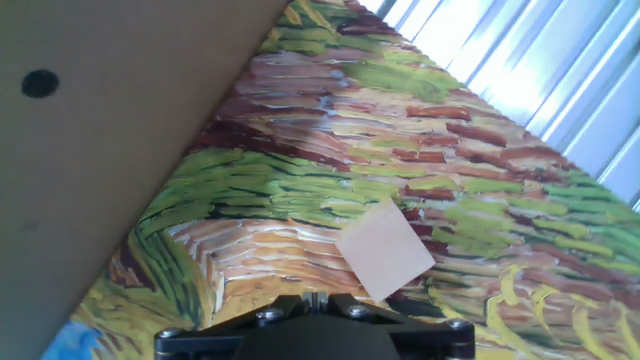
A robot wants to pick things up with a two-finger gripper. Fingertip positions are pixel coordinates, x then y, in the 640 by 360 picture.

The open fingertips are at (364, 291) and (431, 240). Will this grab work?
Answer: Yes

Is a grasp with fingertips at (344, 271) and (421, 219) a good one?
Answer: Yes

